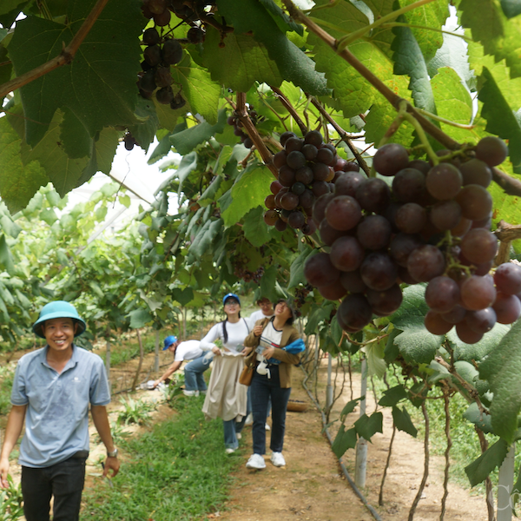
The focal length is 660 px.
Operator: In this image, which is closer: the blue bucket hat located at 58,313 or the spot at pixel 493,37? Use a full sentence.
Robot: Of the blue bucket hat located at 58,313 and the spot at pixel 493,37, the lower depth value goes to the spot at pixel 493,37.
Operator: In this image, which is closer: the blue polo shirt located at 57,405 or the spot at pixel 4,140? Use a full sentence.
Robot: Of the blue polo shirt located at 57,405 and the spot at pixel 4,140, the lower depth value goes to the spot at pixel 4,140.
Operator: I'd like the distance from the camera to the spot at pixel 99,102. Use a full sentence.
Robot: The spot at pixel 99,102 sits 171 centimeters from the camera.
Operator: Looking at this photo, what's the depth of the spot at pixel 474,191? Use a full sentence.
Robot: From the viewpoint of this photo, the spot at pixel 474,191 is 149 centimeters away.
